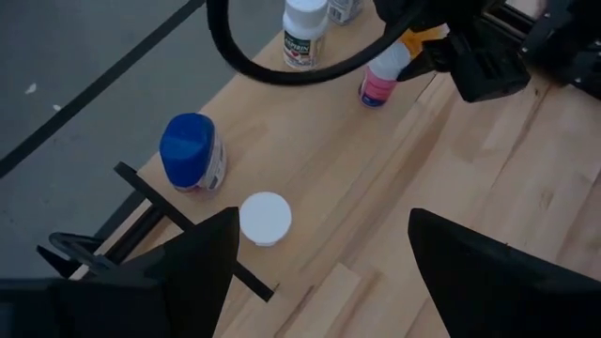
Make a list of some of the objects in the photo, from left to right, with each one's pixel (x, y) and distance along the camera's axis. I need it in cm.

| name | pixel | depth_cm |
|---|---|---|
| white labeled container | [265, 217] | 26.0 |
| white labeled container | [305, 23] | 31.4 |

